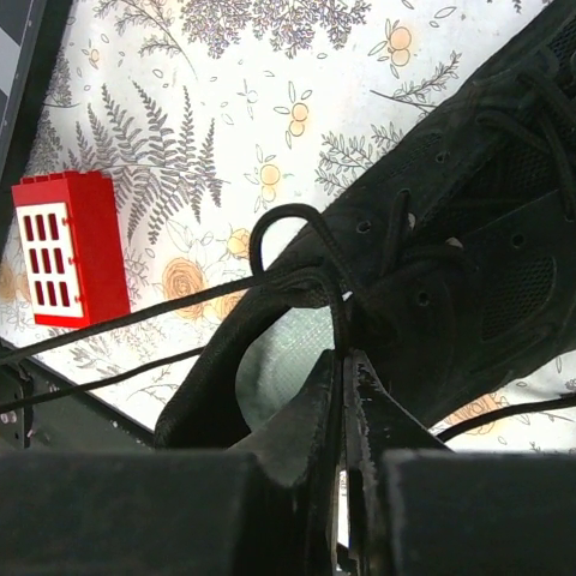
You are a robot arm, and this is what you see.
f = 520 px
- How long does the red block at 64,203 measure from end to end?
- Approximately 98 millimetres
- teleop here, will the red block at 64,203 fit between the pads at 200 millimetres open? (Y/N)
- Y
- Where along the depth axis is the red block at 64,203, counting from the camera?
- Approximately 319 millimetres
